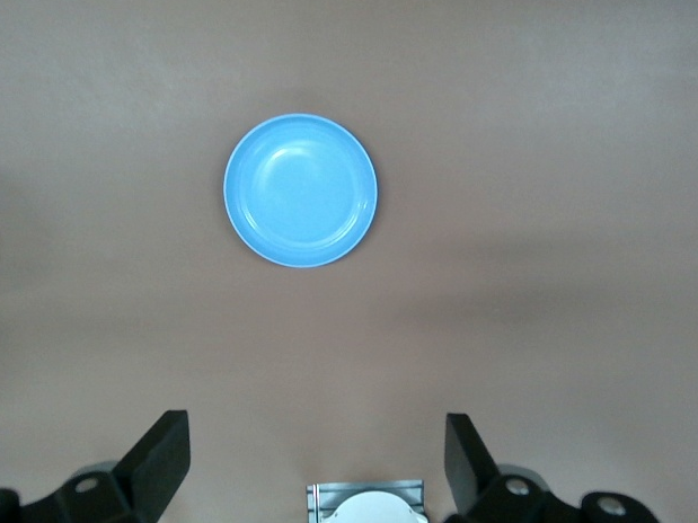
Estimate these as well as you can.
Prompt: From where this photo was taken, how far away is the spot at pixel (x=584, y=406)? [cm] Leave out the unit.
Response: 67.5

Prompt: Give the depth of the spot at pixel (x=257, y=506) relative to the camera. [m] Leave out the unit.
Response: 0.706

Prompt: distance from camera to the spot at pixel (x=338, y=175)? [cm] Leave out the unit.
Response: 57.5

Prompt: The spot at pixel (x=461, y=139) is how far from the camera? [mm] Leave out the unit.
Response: 577

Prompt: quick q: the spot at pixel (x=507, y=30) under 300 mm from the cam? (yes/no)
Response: No.

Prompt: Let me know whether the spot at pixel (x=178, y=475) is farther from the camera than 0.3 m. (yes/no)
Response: No.

